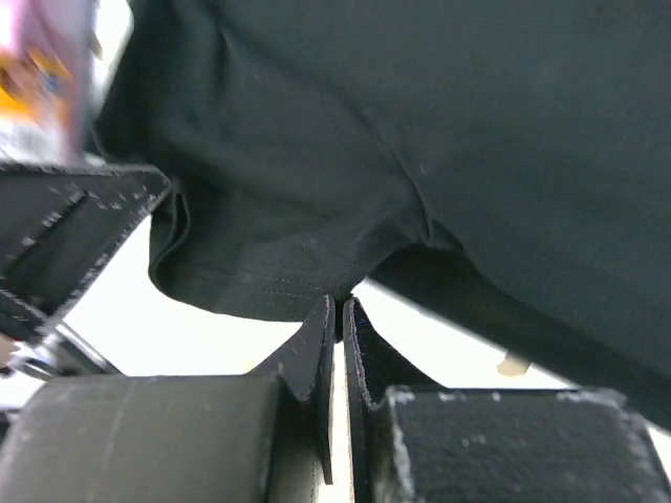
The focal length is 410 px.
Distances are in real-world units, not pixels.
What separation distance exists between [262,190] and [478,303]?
0.12 m

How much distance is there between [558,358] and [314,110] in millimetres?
163

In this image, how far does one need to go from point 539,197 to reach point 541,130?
0.085 feet

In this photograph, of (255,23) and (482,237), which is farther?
(255,23)

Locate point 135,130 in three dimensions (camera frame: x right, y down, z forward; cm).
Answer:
(-12.3, -7.5, 24.1)

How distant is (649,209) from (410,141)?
3.80 inches

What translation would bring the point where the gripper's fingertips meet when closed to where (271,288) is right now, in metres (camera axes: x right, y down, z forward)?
(-0.034, -0.003, 0.049)

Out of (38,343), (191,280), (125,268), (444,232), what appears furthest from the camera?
(125,268)

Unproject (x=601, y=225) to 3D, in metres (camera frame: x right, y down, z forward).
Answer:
(0.098, -0.012, 0.155)

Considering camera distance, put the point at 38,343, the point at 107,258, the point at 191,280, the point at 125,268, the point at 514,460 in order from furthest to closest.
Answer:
1. the point at 125,268
2. the point at 191,280
3. the point at 107,258
4. the point at 38,343
5. the point at 514,460

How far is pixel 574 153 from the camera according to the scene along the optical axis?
0.512 ft

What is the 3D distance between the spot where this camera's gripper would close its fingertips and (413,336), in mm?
69

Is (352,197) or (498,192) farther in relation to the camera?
(352,197)

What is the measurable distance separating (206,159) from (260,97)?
4.5 centimetres

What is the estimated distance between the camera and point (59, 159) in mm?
326

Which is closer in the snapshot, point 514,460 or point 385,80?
point 514,460

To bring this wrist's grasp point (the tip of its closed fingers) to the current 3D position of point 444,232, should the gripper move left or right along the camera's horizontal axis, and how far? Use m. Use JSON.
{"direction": "right", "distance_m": 0.046}

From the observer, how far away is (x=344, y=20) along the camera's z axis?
0.20 m

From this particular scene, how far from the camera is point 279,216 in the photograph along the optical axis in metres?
0.21

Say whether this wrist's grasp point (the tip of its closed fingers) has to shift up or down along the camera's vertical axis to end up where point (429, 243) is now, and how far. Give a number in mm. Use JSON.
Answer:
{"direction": "up", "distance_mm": 24}

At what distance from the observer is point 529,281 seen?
170 millimetres

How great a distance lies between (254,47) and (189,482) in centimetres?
23.6

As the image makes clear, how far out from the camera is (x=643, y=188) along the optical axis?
147mm

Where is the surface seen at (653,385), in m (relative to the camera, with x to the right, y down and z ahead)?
(0.118, 0.048, 0.155)

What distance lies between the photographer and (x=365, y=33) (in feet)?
0.62

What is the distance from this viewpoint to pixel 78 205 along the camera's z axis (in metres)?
0.16

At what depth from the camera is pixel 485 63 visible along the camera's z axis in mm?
166
